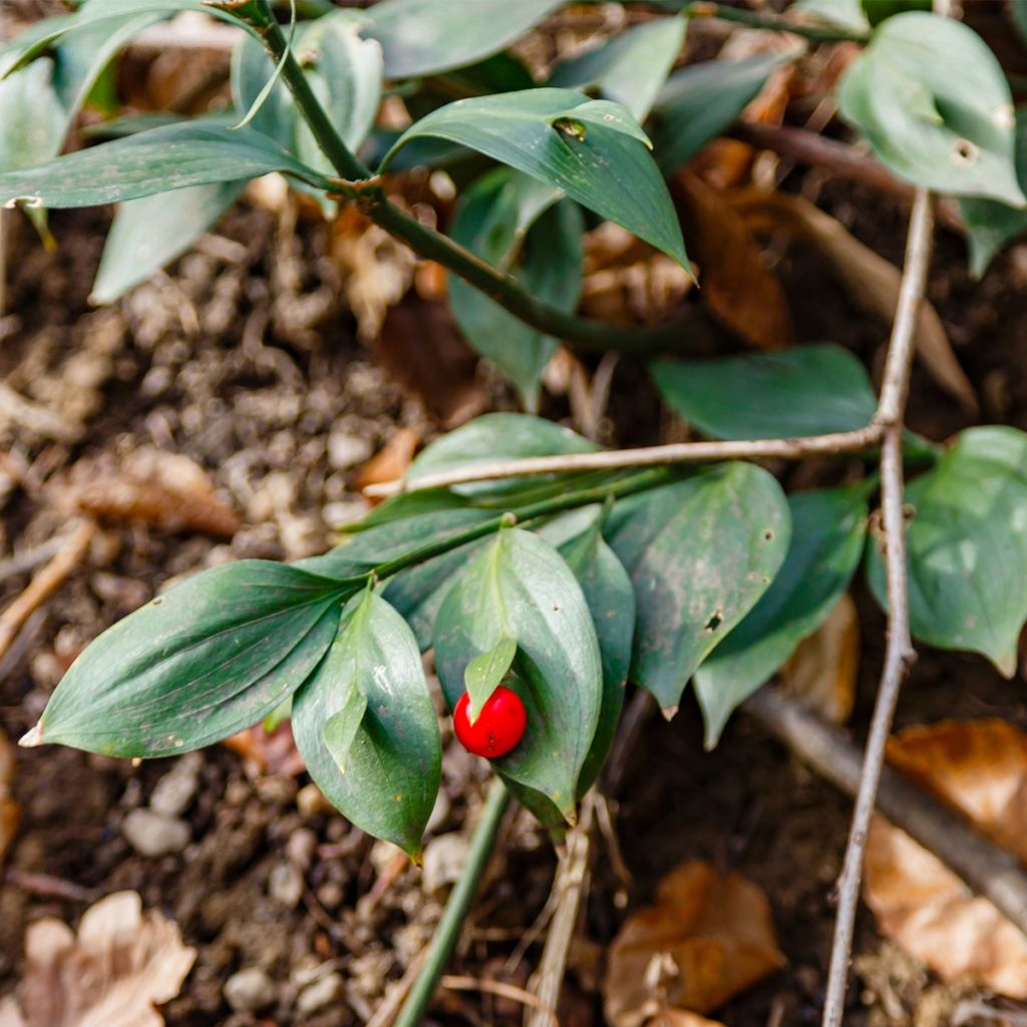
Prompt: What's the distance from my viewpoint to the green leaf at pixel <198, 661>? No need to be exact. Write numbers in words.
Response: twenty-six centimetres

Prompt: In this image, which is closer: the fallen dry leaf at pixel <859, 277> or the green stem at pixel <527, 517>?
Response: the green stem

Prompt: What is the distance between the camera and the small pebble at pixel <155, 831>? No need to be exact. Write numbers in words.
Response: thirty-four centimetres

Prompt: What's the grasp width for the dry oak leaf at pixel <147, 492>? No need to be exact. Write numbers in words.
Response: two centimetres

